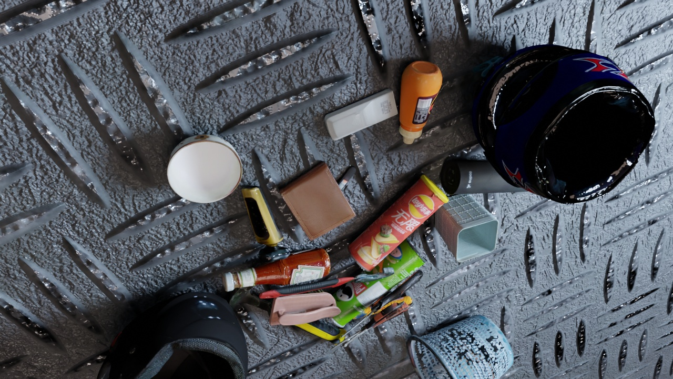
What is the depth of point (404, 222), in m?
0.923
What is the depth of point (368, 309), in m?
1.121
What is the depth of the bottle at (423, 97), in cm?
82.8
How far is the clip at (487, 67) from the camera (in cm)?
84.8
